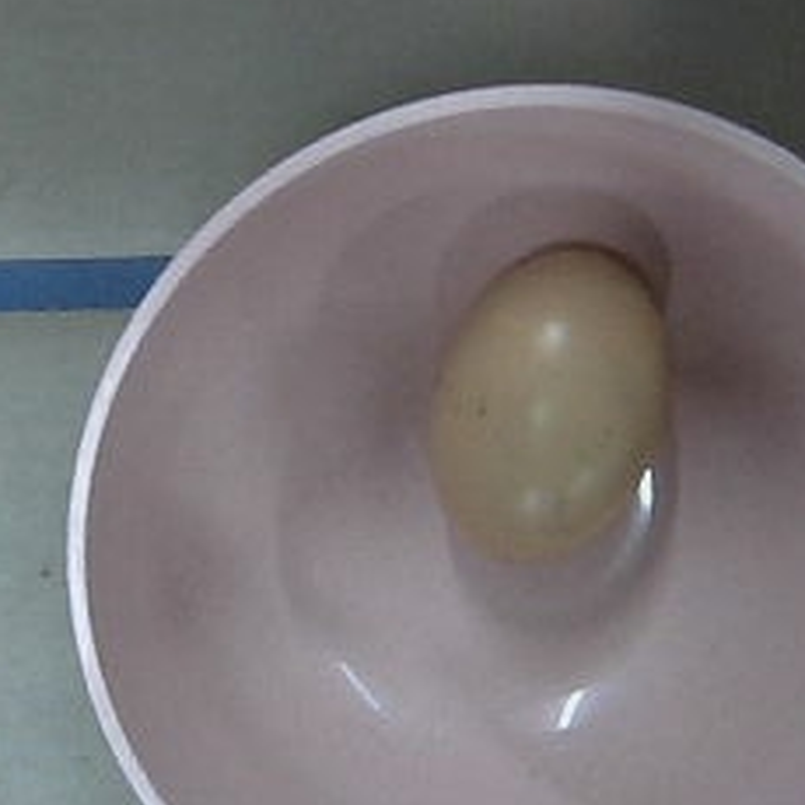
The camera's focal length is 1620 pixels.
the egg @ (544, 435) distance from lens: 0.283 m
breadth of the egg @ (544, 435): 0.042 m
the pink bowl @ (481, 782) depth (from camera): 0.316 m
